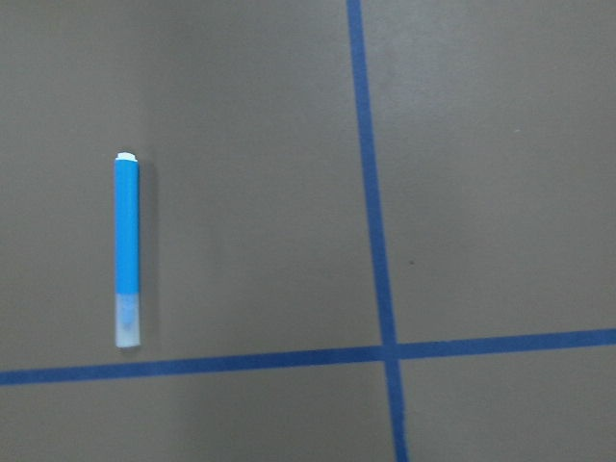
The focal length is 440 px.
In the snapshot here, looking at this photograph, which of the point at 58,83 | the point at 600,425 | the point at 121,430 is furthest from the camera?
the point at 58,83

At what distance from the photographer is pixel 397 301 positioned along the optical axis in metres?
0.298

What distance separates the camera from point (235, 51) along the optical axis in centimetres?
32.6

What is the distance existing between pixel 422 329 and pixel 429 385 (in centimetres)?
3.6

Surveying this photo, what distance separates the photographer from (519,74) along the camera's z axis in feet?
0.998

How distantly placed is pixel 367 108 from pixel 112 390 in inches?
10.49

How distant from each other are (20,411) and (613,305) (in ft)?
1.346

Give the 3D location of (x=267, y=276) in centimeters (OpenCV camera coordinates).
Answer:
(-2.9, 3.3, 30.8)

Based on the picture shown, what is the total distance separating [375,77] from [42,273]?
27.9cm

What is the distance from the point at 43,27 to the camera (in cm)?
34.3

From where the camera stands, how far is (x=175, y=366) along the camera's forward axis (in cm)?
30.8

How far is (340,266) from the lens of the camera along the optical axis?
0.996ft

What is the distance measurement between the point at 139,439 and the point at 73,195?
18.0cm

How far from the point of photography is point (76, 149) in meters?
0.330

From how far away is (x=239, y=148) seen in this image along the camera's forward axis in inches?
12.54

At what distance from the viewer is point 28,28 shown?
344 millimetres

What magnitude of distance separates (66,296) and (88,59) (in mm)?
179

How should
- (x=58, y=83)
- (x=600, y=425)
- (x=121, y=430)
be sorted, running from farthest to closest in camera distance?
(x=58, y=83)
(x=121, y=430)
(x=600, y=425)

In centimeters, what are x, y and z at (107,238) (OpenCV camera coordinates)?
(-14.5, 0.6, 32.1)

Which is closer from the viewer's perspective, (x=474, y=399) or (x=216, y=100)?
(x=474, y=399)

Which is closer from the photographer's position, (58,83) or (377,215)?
(377,215)

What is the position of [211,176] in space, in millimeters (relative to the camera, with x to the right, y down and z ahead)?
(-70, -38, 318)
